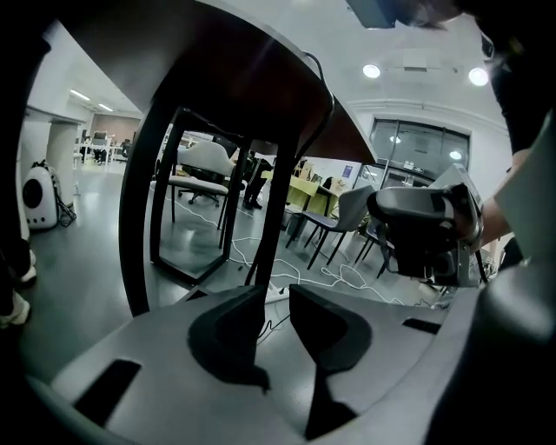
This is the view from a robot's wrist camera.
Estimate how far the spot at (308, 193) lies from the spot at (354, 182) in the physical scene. Going straight from the spot at (354, 182) to the spot at (308, 193) covers 388.1 cm.
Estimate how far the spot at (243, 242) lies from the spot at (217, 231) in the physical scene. Going straight from the spot at (217, 231) to the spot at (243, 242) covers 27.6 cm.
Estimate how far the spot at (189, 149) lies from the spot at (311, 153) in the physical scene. Going straight from the spot at (311, 153) to the spot at (189, 149) covers 99.5 cm.
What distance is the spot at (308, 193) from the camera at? The spot at (308, 193) appears at a camera distance of 146.1 cm.
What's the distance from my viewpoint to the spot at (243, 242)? The distance from the camera to the spot at (243, 242) is 116.4 cm.
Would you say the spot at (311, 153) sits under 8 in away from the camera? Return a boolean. false
